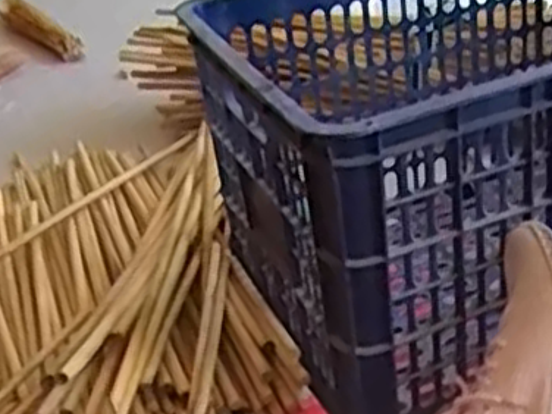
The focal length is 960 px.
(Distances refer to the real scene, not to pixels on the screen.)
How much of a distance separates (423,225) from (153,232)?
0.393 metres

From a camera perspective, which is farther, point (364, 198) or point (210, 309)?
point (210, 309)

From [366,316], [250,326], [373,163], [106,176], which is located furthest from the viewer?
[106,176]

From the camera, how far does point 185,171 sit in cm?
112.7

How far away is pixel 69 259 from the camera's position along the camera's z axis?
102.5 cm

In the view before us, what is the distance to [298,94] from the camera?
0.983m

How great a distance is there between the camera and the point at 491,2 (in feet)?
3.181

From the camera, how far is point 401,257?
0.665 m

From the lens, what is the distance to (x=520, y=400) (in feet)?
2.087

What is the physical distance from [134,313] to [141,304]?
1.5cm

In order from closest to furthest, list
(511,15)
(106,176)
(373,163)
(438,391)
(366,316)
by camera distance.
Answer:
1. (373,163)
2. (366,316)
3. (438,391)
4. (511,15)
5. (106,176)

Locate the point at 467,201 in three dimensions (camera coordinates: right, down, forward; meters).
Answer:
(0.135, -0.004, 0.669)

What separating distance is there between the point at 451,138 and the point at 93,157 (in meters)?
0.655

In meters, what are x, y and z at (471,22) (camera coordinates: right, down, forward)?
(0.203, -0.191, 0.978)

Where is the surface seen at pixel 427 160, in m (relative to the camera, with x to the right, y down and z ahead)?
(0.102, -0.031, 0.637)

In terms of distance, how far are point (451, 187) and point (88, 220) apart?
52.3 cm

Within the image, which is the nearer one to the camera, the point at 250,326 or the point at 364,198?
the point at 364,198

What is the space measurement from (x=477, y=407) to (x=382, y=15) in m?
0.440

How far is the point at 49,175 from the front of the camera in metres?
1.180

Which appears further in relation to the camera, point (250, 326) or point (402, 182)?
point (250, 326)

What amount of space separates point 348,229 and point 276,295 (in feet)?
0.761

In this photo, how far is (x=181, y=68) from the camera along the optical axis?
4.244 feet

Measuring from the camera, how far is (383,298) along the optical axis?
0.678 m
